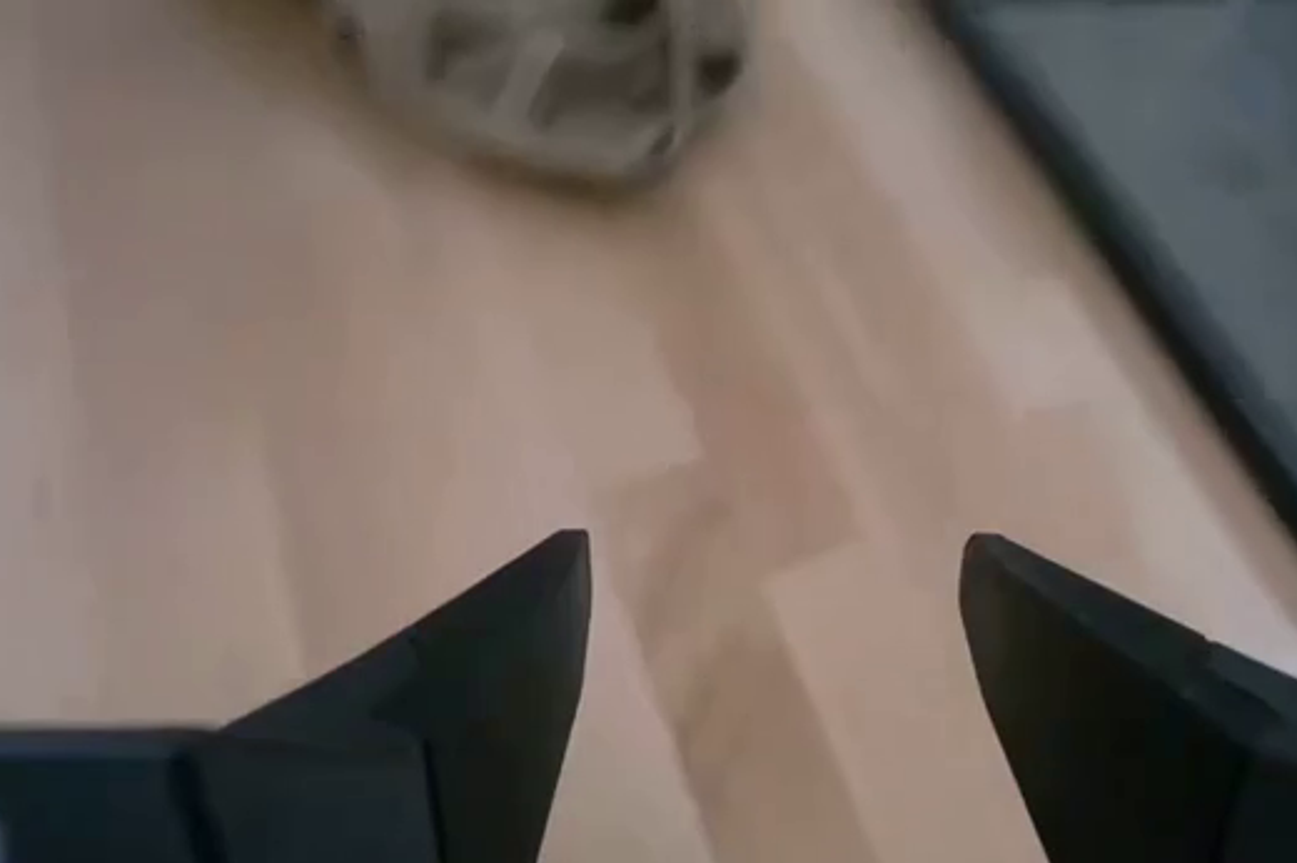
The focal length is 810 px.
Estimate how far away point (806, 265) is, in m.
0.35
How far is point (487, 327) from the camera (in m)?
0.30
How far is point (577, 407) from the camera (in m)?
0.29
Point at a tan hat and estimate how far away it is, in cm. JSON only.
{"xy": [569, 86], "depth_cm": 34.5}
